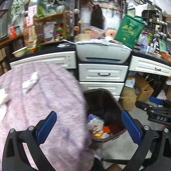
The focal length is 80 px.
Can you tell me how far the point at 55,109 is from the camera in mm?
186

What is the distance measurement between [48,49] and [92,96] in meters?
0.50

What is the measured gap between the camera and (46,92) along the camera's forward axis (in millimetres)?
236

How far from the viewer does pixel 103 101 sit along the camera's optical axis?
521 mm

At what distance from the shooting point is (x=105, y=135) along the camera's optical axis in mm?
480

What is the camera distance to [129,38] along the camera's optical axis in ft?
1.78

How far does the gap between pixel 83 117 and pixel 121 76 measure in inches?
25.18

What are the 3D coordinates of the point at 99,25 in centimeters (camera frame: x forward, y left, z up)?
(68.3, -14.5, 65.0)

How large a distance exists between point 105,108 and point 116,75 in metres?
0.33

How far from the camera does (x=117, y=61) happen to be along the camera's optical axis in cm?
59.4

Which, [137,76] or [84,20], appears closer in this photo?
[84,20]

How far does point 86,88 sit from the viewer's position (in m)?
0.77

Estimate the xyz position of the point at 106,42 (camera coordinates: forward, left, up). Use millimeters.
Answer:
(506, -143, 305)

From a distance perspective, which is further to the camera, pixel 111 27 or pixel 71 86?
pixel 111 27

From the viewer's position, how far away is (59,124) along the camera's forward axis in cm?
15.5

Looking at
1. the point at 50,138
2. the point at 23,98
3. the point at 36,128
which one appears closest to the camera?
the point at 36,128

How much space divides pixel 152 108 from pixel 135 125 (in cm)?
9.6
